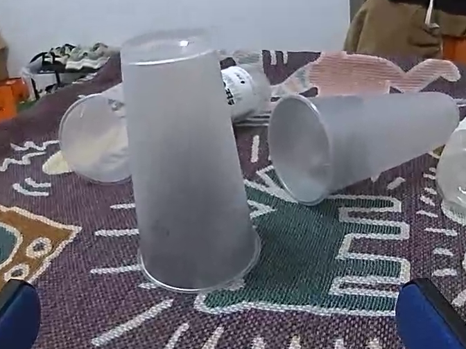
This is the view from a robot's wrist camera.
If the picture were rotated 90 degrees clockwise, would the frosted cup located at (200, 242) appear below or above the brown coat?
above
To push the frosted cup toward the brown coat, which side of the frosted cup does my hand go on, right or left, from the camera's view?
left
Compared with the frosted cup, does the brown coat have more room between it and the photo's top edge?
no
A robot must reject the incorrect claim about distance to the camera. Which does it reject: the brown coat is nearer or the frosted cup is nearer?
the brown coat is nearer
Suppose a radar at the camera lens pinged once. Would the echo off the frosted cup arrive after the echo off the brown coat?
no
